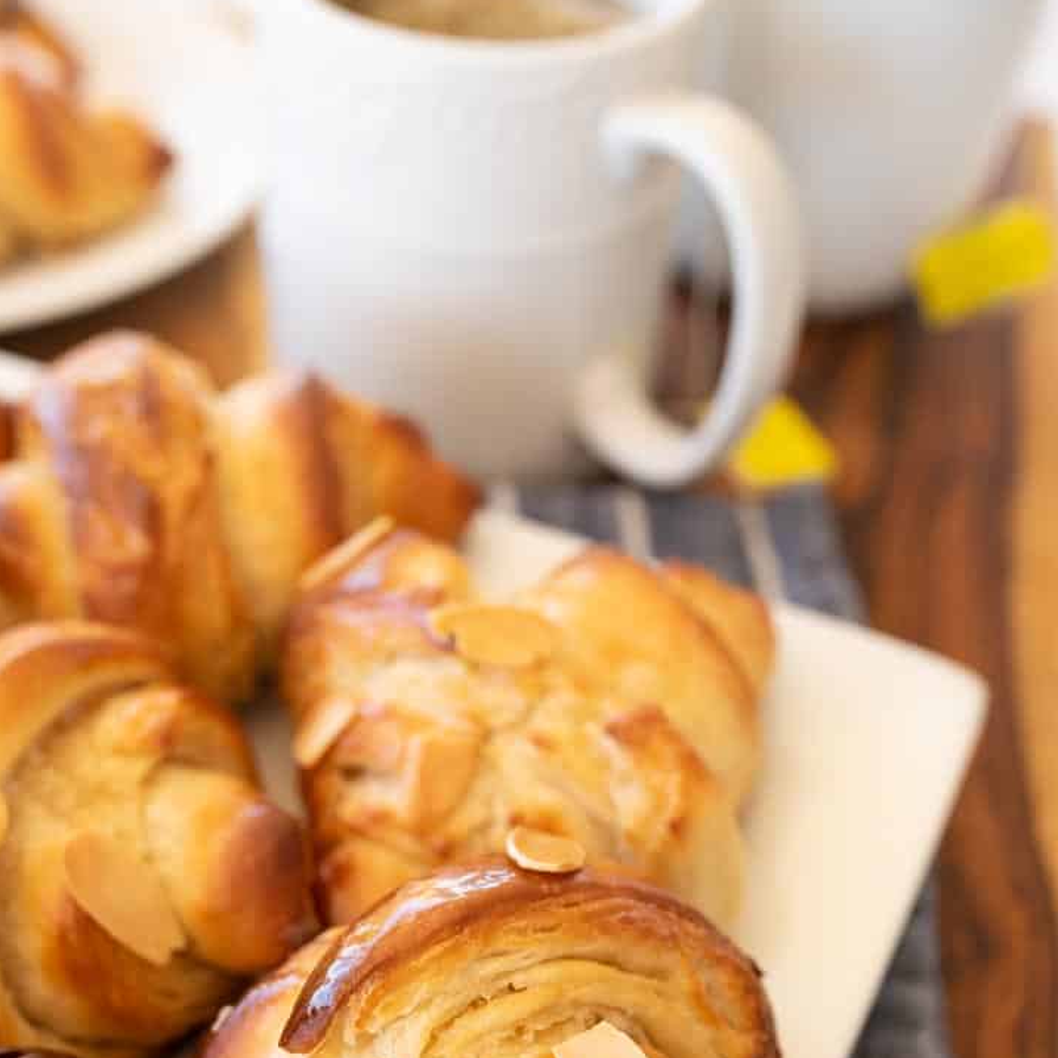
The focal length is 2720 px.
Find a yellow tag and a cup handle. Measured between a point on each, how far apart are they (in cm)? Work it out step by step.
Yellow tag: at (986, 261), depth ≈ 58.0 cm
Cup handle: at (750, 275), depth ≈ 46.6 cm
Offset across the image ≈ 6.9 cm
Depth offset = 58.0 - 46.6 = 11.4 cm
Total distance = √(offset across the image² + depth offset²) = √(6.9² + 11.4²) = 13.3 cm
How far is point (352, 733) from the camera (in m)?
0.39
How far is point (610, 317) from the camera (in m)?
0.50
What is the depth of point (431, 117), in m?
0.45
